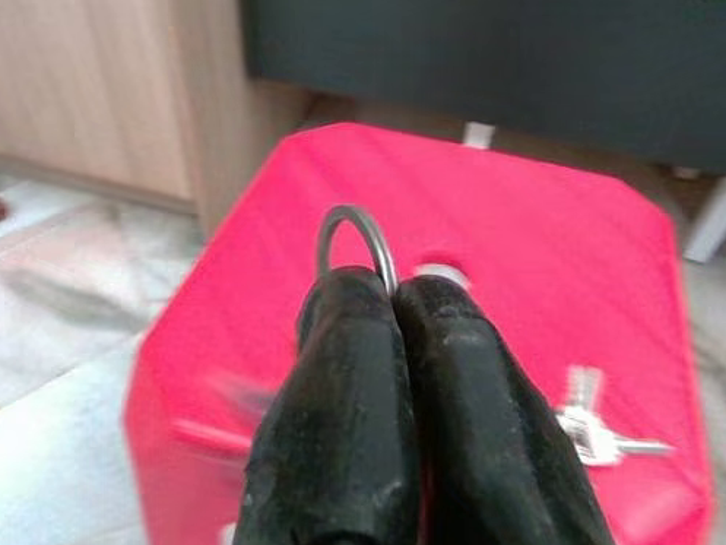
The range from the camera to the point at <82, 354> is 31.7 inches.
In this image, the depth of the point at <586, 415> is roughly 9.4 inches.
Of the point at <3, 368> and the point at <127, 268>, nearest the camera position is the point at <3, 368>.
The actual distance between the point at <484, 176> and the point at <330, 56> is close to 21.1 inches.
In this image, the depth of the point at <487, 176> is roughly 15.5 inches.
